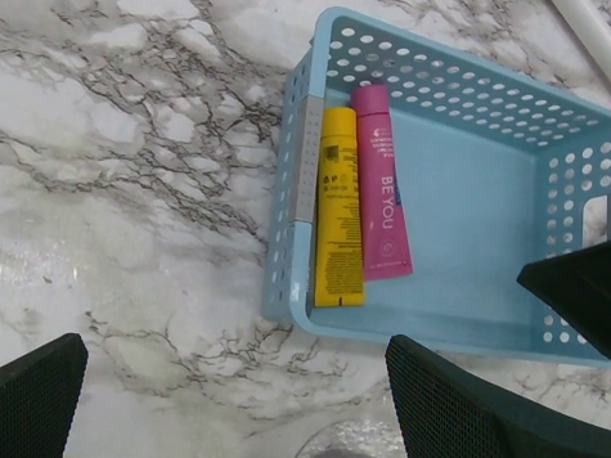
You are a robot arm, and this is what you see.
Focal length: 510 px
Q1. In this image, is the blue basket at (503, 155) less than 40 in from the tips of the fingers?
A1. Yep.

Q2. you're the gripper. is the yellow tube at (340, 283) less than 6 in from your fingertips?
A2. Nope.

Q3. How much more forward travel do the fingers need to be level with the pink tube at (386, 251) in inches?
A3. About 7.7 in.

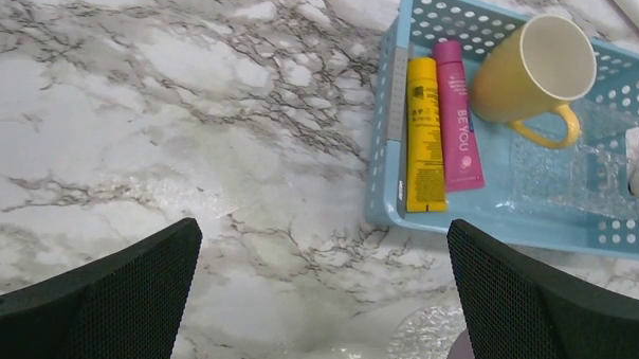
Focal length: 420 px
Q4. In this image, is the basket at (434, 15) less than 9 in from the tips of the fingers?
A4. Nope.

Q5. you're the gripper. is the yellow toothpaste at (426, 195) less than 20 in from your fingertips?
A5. Yep.

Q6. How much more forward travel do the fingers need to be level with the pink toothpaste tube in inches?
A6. About 8.2 in.

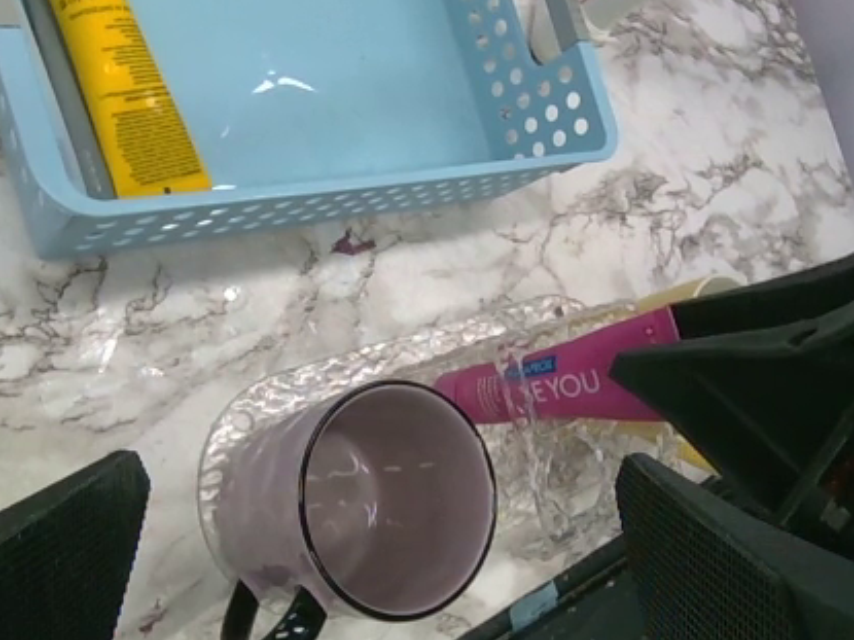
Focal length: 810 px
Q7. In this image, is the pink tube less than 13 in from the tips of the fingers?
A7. Yep.

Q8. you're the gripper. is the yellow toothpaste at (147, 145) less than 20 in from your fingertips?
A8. Yep.

